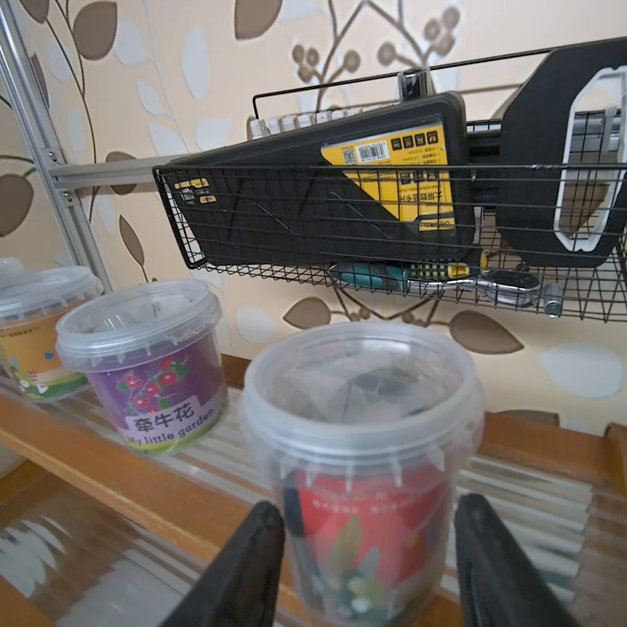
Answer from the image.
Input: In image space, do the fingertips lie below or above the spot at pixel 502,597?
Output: Above.
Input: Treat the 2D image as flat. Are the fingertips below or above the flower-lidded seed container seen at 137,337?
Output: Below.
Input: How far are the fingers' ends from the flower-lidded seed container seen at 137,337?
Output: Approximately 12.0 cm.
